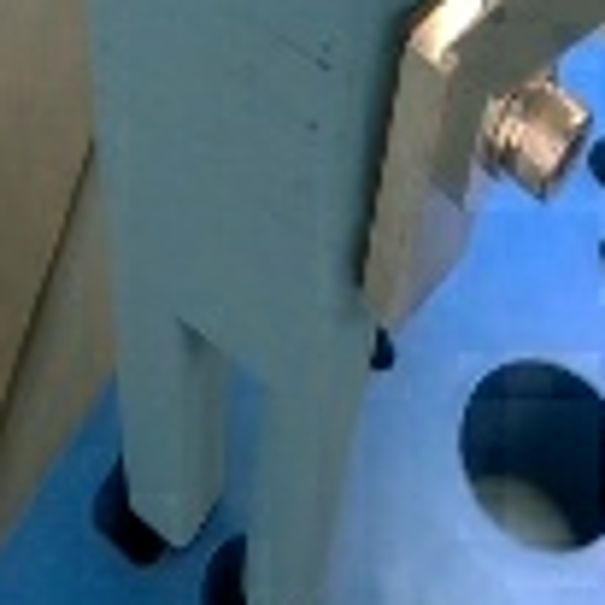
Input: Depth reading at point <167, 531>? I need it in centimetres. Tell me briefly.
Output: Roughly 22.4 cm from the viewpoint.
Input: Which of point <126, 44> and point <296, 455> is at the front, depth-wise? Tell me briefly.
Output: Point <126, 44> is nearer the lens.
Input: Please tell me the depth of point <73, 26> as seen from the camera. I need it in centimetres. Tell me briefly.
Output: Somewhere near 35.9 cm.
Input: Which of point <14, 202> or point <91, 443> is the shorter distance from the camera? Tell me briefly.
Output: Point <91, 443>.
